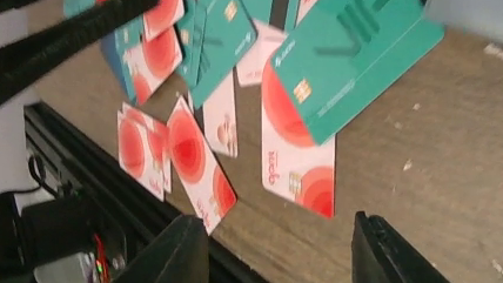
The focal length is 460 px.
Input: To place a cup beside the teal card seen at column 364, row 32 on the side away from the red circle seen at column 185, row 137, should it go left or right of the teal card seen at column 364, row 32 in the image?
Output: right
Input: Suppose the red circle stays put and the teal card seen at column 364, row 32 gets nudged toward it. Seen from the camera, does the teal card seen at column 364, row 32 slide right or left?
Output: left
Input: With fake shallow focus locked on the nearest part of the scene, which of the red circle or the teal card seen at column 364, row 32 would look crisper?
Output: the teal card
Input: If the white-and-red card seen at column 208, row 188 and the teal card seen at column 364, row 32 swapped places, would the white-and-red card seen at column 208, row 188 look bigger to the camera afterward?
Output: yes
